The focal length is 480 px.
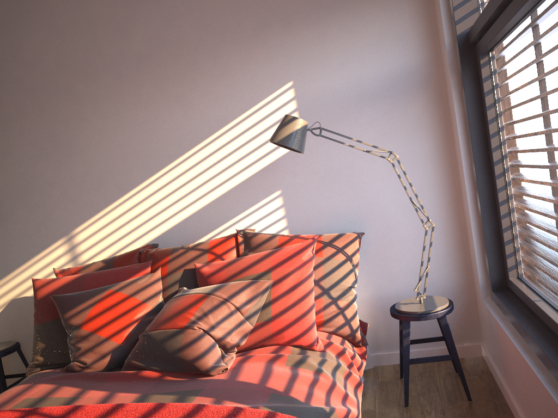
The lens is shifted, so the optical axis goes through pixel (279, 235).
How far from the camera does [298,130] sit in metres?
2.42

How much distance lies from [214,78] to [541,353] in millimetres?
2358

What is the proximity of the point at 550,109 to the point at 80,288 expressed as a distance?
253 cm

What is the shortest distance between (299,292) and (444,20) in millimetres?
1631

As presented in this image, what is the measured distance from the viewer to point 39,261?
352 centimetres

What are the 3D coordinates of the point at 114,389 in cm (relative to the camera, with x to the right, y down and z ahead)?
(-72, 68, 211)

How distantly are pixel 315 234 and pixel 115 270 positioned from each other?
123cm

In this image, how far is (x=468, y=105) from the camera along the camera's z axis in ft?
8.37

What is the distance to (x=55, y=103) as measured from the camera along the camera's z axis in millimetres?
3309

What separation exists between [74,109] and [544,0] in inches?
111

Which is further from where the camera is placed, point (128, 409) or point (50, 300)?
point (50, 300)

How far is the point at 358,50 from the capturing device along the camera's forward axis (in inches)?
112

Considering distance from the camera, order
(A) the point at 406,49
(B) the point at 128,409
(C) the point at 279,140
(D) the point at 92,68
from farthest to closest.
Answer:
(D) the point at 92,68
(A) the point at 406,49
(C) the point at 279,140
(B) the point at 128,409

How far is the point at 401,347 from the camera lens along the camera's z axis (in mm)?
2696

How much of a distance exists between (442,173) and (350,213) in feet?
1.94

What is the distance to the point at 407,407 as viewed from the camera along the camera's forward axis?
253cm

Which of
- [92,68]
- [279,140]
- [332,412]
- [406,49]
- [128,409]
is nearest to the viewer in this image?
[128,409]

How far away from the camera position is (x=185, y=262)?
2.90 meters

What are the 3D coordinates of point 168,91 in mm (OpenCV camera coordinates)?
(-716, -935, 3132)

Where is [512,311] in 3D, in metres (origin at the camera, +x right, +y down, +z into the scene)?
(1.11, 0.36, 2.30)

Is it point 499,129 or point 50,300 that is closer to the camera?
point 499,129

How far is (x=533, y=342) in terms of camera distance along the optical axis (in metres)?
1.95
